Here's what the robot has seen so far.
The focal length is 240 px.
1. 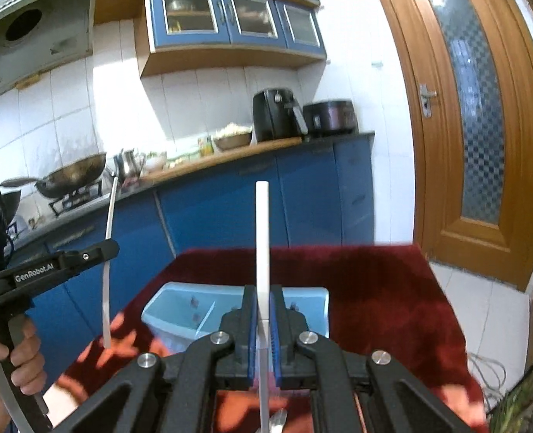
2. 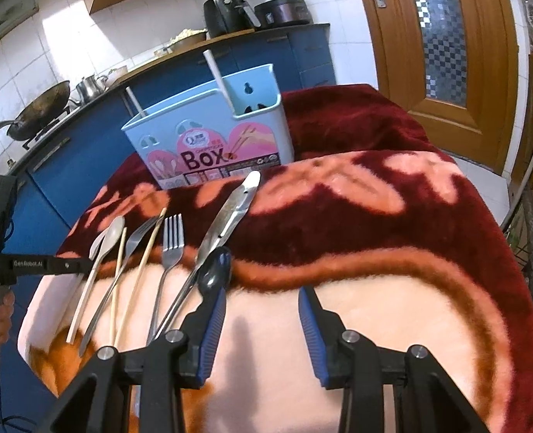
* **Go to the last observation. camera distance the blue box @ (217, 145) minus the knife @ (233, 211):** 3.7 cm
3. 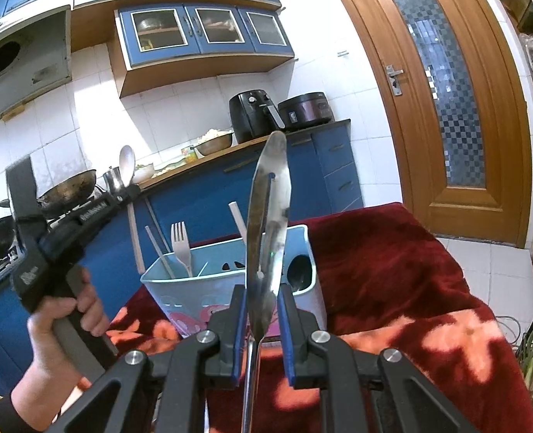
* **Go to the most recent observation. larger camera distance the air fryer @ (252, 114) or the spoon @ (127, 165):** The air fryer
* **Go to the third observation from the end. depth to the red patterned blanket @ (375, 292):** 32.4 cm
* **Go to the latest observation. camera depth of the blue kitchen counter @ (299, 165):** 110.5 cm
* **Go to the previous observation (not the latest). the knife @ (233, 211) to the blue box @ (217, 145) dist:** 8.5 cm
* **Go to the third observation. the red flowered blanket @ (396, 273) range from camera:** 26.1 cm
